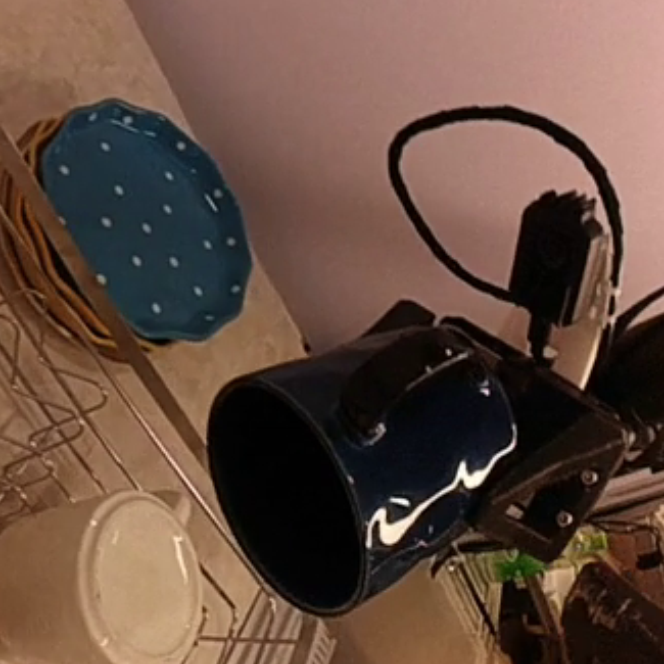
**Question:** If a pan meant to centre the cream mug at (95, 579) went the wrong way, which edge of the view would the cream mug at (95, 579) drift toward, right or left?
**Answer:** Left

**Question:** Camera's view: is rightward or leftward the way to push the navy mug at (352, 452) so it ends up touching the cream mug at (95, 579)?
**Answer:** Leftward

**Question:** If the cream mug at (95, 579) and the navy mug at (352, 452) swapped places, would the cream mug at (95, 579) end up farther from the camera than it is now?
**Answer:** No

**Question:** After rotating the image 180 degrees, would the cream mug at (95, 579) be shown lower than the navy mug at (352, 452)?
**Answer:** No

